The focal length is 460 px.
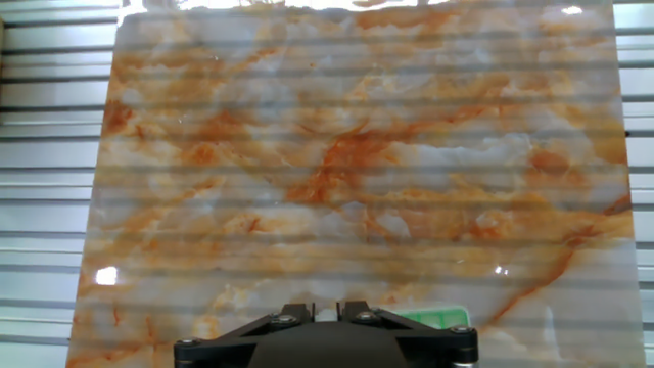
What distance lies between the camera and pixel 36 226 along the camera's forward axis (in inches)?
22.06

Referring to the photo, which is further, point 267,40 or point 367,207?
point 267,40

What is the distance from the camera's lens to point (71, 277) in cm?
54.1

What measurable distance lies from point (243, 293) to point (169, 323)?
0.090 m

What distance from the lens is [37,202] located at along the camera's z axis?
0.567m

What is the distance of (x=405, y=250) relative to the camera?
1.651ft

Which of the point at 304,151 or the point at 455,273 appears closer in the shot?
the point at 455,273

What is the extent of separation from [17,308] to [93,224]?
0.427 ft

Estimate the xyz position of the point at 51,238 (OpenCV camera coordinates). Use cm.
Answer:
(-33.5, 5.7, 55.5)

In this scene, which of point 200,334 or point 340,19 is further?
point 340,19

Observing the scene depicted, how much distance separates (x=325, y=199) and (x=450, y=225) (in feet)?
0.461

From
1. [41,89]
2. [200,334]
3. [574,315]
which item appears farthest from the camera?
[41,89]

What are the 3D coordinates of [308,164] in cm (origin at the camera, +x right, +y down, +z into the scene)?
(-2.7, -3.1, 53.6)

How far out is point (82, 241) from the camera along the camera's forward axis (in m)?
0.549

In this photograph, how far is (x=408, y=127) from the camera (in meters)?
0.531

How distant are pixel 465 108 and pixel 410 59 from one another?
0.088m

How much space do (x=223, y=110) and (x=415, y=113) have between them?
9.09 inches

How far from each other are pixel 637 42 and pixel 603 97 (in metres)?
0.079

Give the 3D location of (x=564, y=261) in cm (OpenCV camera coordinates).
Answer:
(24.3, 7.3, 48.2)

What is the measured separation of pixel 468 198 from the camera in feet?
1.663

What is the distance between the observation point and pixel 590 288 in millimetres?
474

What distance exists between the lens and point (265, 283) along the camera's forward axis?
0.513 m

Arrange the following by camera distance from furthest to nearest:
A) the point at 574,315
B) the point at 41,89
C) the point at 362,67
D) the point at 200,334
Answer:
the point at 41,89, the point at 362,67, the point at 200,334, the point at 574,315
